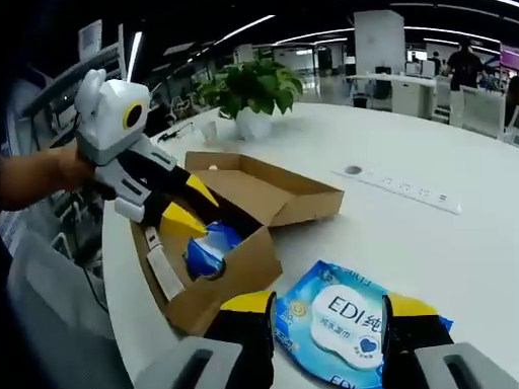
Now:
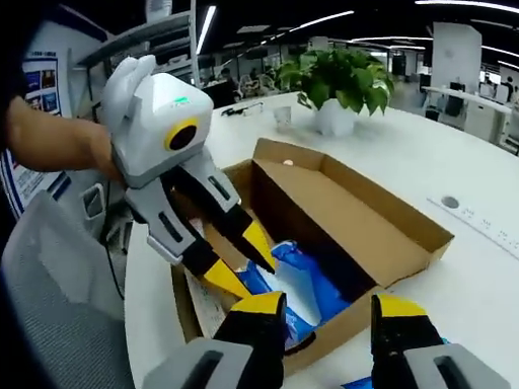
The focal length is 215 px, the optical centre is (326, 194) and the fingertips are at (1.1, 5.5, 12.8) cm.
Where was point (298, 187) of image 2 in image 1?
[222, 185]
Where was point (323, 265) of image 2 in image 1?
[238, 230]
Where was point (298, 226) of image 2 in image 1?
[220, 208]
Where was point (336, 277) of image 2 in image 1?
[244, 233]
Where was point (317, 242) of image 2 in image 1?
[235, 217]
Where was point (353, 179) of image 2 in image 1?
[264, 170]
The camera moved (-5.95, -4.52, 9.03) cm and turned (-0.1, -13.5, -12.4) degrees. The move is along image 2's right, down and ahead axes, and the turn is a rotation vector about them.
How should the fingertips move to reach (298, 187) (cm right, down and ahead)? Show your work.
Match in image 1: (222, 185)
Lens distortion: too large to triangulate
Estimated depth ≈ 29.4 cm
Right of the camera = (x − centre x) × depth / focal length = (298 − 326) × 29.4 / 215 = -3.8 cm
Down from the camera = (y − centre y) × depth / focal length = (187 − 194) × 29.4 / 215 = -1.0 cm
Offset = (right, down, depth) − fingertips = (-3.8, -1.0, 29.4) − (1.1, 5.5, 12.8) = (-4.9, -6.5, 16.6) cm
Between the fingers? no
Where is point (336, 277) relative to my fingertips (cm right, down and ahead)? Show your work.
Match in image 1: (244, 233)
Lens distortion: small
With the camera's turn undone = (244, 233) rotated by (0.1, 13.5, 12.4) degrees = (292, 218)
Shift in y = 218 − 277 = -59 px
Pixels from centre = 218 − 194 = 24 px
Depth = (focal length × move down − pixels from centre × move ahead) / shift = (215 × (-4.52) − 24 × 9.03) / (-59) = (-971.8 − 216.72) / (-59) = -1188.52 / (-59) = 20.1 cm
Right of the camera ≈ 0.9 cm
Down from the camera ≈ 8.2 cm
Offset = (right, down, depth) − fingertips = (0.9, 8.2, 20.1) − (1.1, 5.5, 12.8) = (-0.2, 2.7, 7.3) cm
Between the fingers? no
